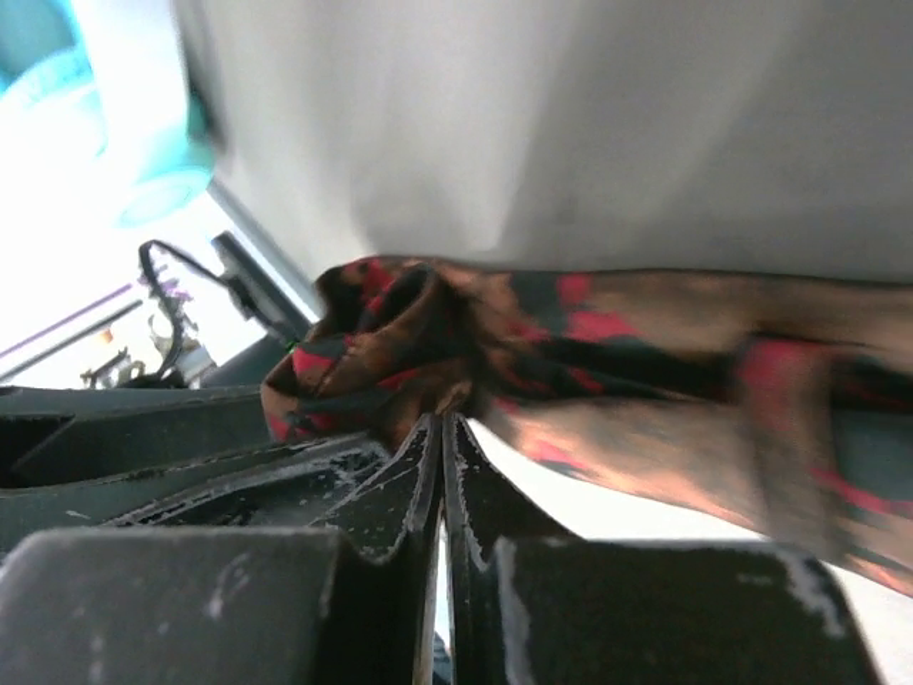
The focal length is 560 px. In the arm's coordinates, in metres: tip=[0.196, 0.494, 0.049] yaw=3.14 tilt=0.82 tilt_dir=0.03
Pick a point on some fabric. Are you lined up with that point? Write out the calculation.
Fabric: at (686, 388)
Where the gripper would land if lowered straight down: (499, 377)
Gap right in the picture ≈ 0.044 m
Gap up in the picture ≈ 0.036 m
Picture right, in the arm's axes = (cos(yaw), sin(yaw)) = (cos(3.14), sin(3.14)) = (-1.000, 0.002)
Picture up, in the arm's axes = (-sin(yaw), cos(yaw)) = (-0.002, -1.000)
Move = gap right × picture right + gap up × picture up = 0.044 × (-1.000, 0.002) + 0.036 × (-0.002, -1.000) = (-0.044, -0.036) m
Target = tip + move = (0.196, 0.494) + (-0.044, -0.036) = (0.152, 0.458) m
Length of the move = √((-0.044)² + (-0.036)²) = 0.057 m
Lined up (within 0.02 m)? 0.057 ≥ 0.02, so no
